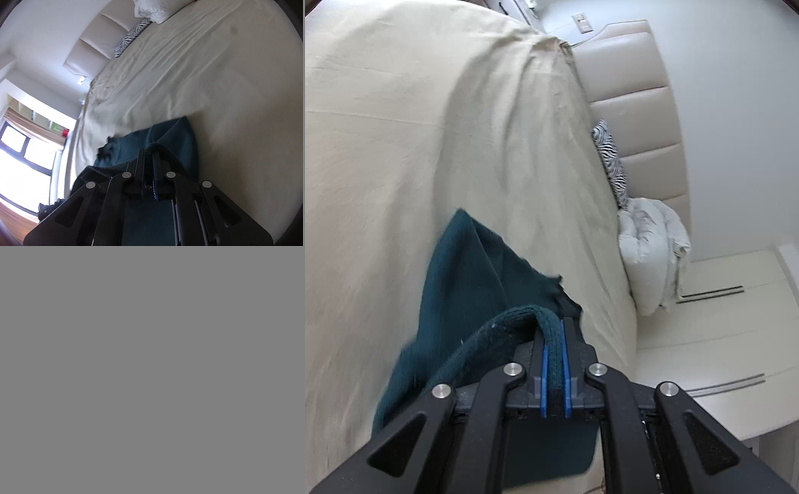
Length of the straight line joining the spot at pixel (x=91, y=52) and the spot at pixel (x=54, y=136)? Use metres. 2.0
Tell me the distance from the viewpoint to the spot at pixel (x=91, y=52). Use metres. 1.4
What distance is the spot at pixel (x=70, y=88) from the camera at? Use metres. 1.9
Which has the lower depth value, the spot at pixel (x=55, y=127) or the spot at pixel (x=93, y=52)? spot at pixel (x=93, y=52)
